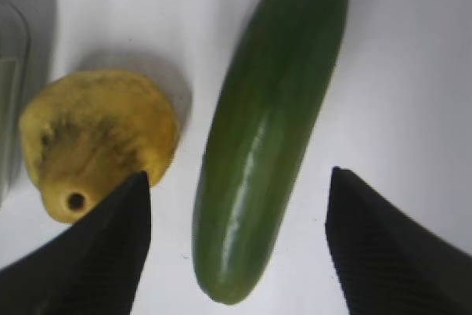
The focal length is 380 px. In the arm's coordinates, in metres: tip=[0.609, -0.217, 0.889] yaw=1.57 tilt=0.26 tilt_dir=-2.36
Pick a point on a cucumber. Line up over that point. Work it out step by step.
Cucumber: pixel (272, 119)
Spot straight below the gripper: (258, 140)
Gap right in the picture ≈ 0.006 m
Gap up in the picture ≈ 0.009 m
Picture right, in the arm's axes = (cos(yaw), sin(yaw)) = (cos(1.57), sin(1.57)) = (0.001, 1.000)
Picture up, in the arm's axes = (-sin(yaw), cos(yaw)) = (-1.000, 0.001)
Move = gap right × picture right + gap up × picture up = 0.006 × (0.001, 1.000) + 0.009 × (-1.000, 0.001) = (-0.009, 0.006) m
Target = tip + move = (0.609, -0.217) + (-0.009, 0.006) = (0.600, -0.211) m
Length of the move = √((-0.009)² + 0.006²) = 0.011 m
Lined up before moving (within 0.02 m)? 0.011 < 0.02, so yes
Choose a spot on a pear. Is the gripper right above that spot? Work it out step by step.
Pear: pixel (100, 139)
Spot straight below the gripper: (258, 140)
Gap right in the picture ≈ -0.064 m
Gap up in the picture ≈ 0.004 m
Picture right, in the arm's axes = (cos(yaw), sin(yaw)) = (cos(1.57), sin(1.57)) = (0.001, 1.000)
Picture up, in the arm's axes = (-sin(yaw), cos(yaw)) = (-1.000, 0.001)
Move = gap right × picture right + gap up × picture up = -0.064 × (0.001, 1.000) + 0.004 × (-1.000, 0.001) = (-0.004, -0.064) m
Target = tip + move = (0.609, -0.217) + (-0.004, -0.064) = (0.605, -0.281) m
Length of the move = √((-0.004)² + (-0.064)²) = 0.064 m
Lined up (within 0.02 m)? 0.064 ≥ 0.02, so no
